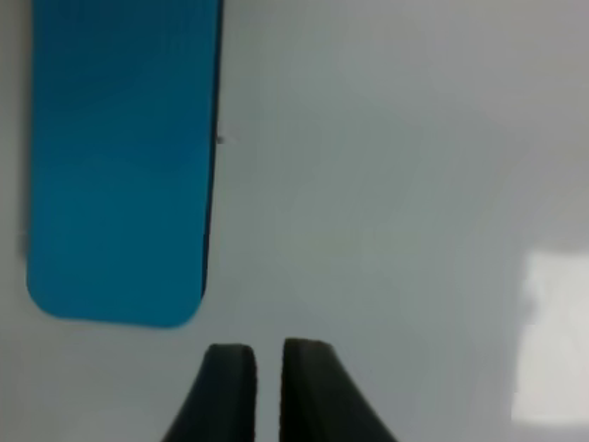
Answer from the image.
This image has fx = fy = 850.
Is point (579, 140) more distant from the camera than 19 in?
no
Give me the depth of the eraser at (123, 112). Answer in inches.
about 9.0 in
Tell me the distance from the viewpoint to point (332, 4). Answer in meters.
about 0.247 m
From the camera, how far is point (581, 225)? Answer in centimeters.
about 25.9 cm
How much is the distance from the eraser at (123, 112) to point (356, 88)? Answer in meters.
about 0.069 m
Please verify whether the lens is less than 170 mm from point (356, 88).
no
